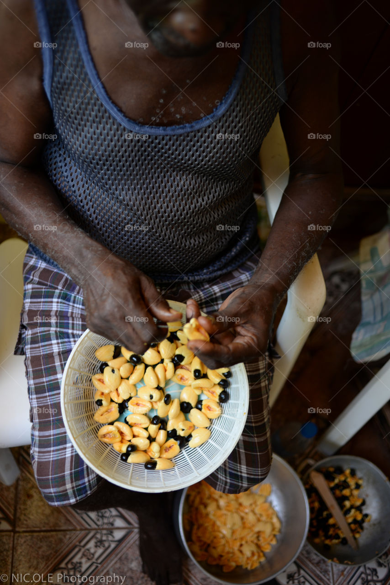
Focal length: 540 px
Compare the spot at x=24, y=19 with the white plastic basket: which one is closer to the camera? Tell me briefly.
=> The spot at x=24, y=19, by the look of it.
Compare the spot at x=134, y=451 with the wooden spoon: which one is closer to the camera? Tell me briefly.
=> The spot at x=134, y=451, by the look of it.
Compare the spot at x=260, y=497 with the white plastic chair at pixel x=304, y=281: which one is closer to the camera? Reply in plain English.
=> The white plastic chair at pixel x=304, y=281, by the look of it.
